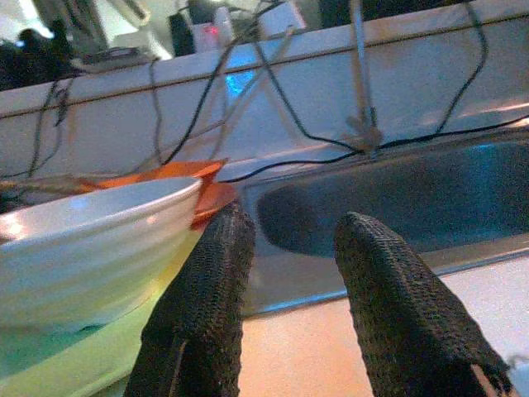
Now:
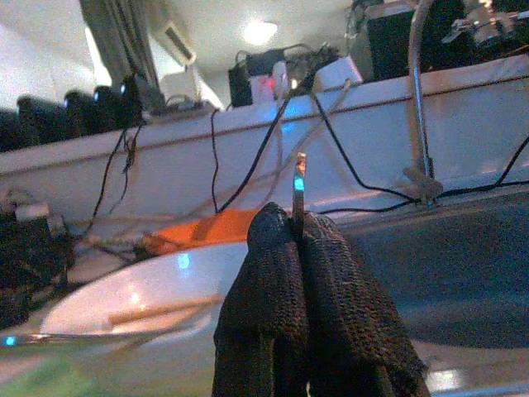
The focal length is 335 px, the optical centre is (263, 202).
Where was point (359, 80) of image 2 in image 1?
[302, 27]
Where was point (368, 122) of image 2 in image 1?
[312, 72]
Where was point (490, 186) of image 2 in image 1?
[429, 136]
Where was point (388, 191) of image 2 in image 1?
[333, 142]
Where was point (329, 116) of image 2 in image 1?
[272, 65]
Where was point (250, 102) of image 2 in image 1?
[192, 51]
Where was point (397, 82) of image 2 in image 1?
[340, 30]
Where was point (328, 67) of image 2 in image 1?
[270, 13]
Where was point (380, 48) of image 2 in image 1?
out of view
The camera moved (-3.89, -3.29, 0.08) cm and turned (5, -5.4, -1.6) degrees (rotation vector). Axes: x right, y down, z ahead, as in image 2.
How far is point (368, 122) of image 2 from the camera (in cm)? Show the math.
Match in image 1: (312, 72)
Lens distortion: small
Corrected for the turn = (312, 72) rotated by (-5, 5.4, 1.6) degrees = (346, 104)
Parallax in x = 346 - 368 = -22 px
Pixels from centre = 346 - 263 = 83 px
Depth = (focal length * move right - pixels from centre * move ahead) / parallax = (335 * (-3.89) - 83 * 0.08) / (-22) = (-1303.15 - 6.64) / (-22) = -1309.79 / (-22) = 59.5 cm
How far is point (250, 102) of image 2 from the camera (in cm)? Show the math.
Match in image 1: (192, 51)
Lens distortion: small
Corrected for the turn = (192, 51) rotated by (-5, 5.4, 1.6) degrees = (230, 85)
Parallax in x = 230 - 250 = -20 px
Pixels from centre = 230 - 263 = -33 px
Depth = (focal length * move right - pixels from centre * move ahead) / parallax = (335 * (-3.89) - (-33) * 0.08) / (-20) = (-1303.15 - (-2.64)) / (-20) = -1300.51 / (-20) = 65.0 cm
